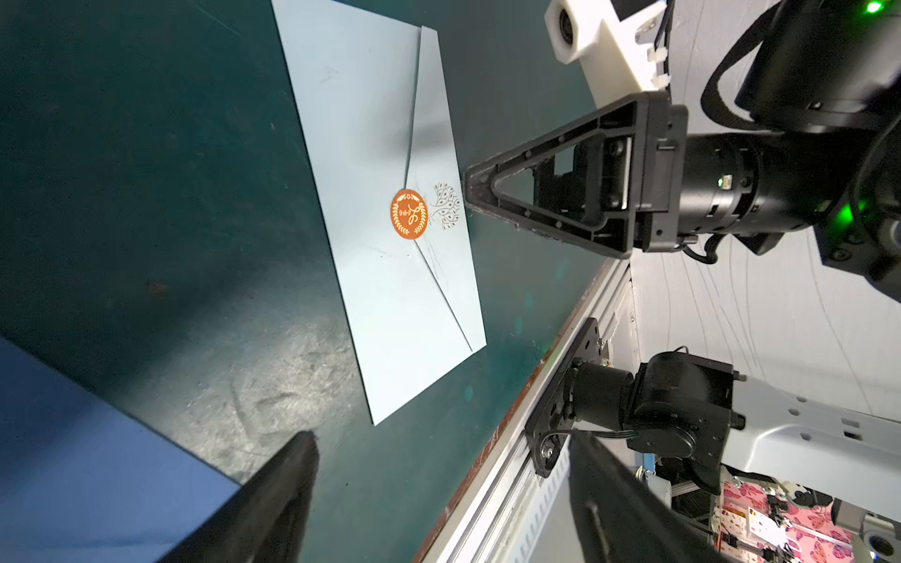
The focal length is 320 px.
[request] From the camera's view, does the gripper sit left or right of the envelope?
[reply] right
[request] What lateral direction in this image must the round orange seal travel to become aligned with the gripper?
[reply] right
[request] Along the gripper's pointing axis, does a displacement of 0.083 meters bring the fingertips beyond the plane level with the round orange seal?
[reply] no
[request] Down or up in the image: which way moves the gripper toward the round orange seal?
[reply] up
[request] Picture-wise, does getting the round orange seal to the envelope require moving it down or up?
[reply] up
